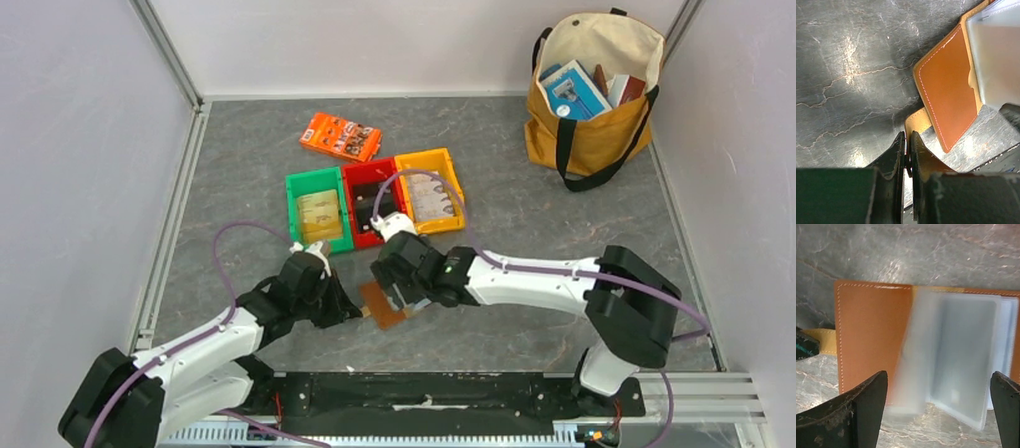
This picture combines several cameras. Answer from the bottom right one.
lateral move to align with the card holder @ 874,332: left: 5.1 centimetres
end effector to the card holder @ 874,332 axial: 4.4 centimetres
